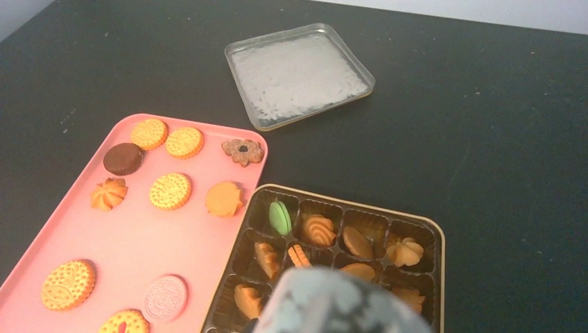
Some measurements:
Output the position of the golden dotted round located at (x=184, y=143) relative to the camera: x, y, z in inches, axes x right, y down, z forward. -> (-5.3, -1.2, 15.1)
